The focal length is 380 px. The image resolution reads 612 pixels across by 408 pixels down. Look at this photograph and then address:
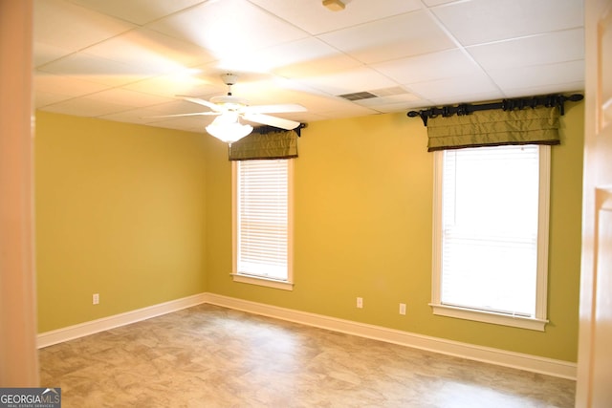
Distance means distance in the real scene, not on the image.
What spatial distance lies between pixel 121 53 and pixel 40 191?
2.47 meters

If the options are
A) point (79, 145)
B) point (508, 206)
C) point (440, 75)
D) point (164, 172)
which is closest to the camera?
point (440, 75)

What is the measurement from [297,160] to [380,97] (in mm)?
1634

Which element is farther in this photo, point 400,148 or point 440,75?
point 400,148

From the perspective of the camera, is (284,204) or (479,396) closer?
(479,396)

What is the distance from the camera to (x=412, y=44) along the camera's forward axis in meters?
2.24

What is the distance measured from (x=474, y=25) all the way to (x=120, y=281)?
4.64m

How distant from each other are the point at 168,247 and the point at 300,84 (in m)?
3.30

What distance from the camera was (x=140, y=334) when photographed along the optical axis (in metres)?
4.43

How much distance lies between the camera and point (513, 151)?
356 cm

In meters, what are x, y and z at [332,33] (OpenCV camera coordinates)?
(0.14, -0.93, 2.09)

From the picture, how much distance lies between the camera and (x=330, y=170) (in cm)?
463

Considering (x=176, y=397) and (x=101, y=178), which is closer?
(x=176, y=397)

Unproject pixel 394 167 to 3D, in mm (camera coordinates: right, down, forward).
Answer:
(967, -397, 4188)

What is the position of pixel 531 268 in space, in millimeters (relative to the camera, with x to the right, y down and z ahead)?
(2072, 598, 3525)

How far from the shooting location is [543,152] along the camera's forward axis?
3424mm

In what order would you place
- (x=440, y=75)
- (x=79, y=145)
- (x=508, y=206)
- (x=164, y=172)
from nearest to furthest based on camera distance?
1. (x=440, y=75)
2. (x=508, y=206)
3. (x=79, y=145)
4. (x=164, y=172)

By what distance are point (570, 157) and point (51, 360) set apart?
516 centimetres

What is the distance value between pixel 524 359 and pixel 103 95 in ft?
14.8

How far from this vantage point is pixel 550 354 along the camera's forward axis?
3457 mm

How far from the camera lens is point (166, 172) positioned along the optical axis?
5262mm

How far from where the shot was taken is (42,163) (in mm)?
4035

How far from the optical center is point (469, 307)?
380 cm
